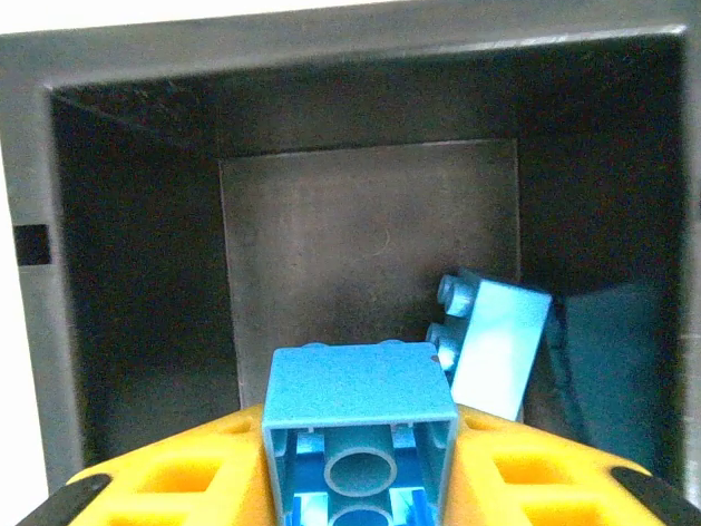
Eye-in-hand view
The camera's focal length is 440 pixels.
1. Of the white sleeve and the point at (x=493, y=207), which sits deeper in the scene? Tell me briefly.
I can't see the white sleeve here.
2. Tell me the distance from the viewpoint to the paler blue brick. Answer in millimeters. Tell me briefly.
It's about 117 mm away.
3. Could you estimate how far the point at (x=469, y=504) is from the camera (millimeters)? Tell me briefly.
The depth is 65 mm.
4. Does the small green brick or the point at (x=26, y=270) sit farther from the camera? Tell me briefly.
This photo doesn't show any small green brick.
5. Q: distance between the point at (x=140, y=357) and the point at (x=451, y=339) (millimeters)? Tell me briefly.
Around 81 mm, point to point.
